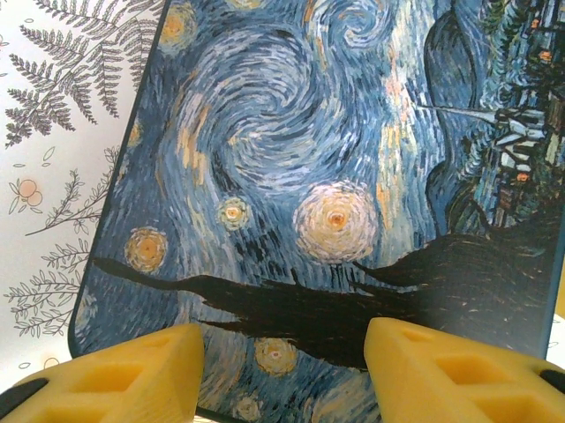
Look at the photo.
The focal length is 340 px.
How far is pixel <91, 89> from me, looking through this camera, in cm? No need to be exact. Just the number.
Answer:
19
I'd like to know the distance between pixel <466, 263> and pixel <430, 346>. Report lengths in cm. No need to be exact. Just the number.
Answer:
3
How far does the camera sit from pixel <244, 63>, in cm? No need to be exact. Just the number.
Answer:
10
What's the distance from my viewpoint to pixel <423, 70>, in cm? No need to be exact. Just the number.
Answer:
10
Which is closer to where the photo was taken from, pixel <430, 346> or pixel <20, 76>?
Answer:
pixel <430, 346>
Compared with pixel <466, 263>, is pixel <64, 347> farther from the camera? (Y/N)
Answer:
Y.
